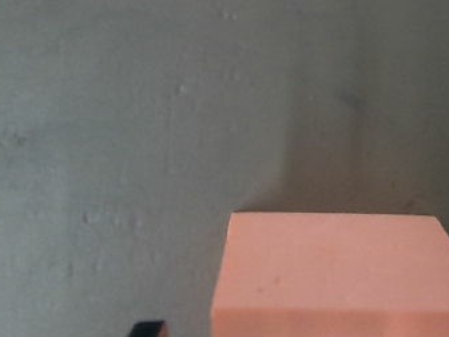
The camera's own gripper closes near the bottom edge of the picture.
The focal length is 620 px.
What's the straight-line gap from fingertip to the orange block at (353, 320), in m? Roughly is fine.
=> ~0.03 metres
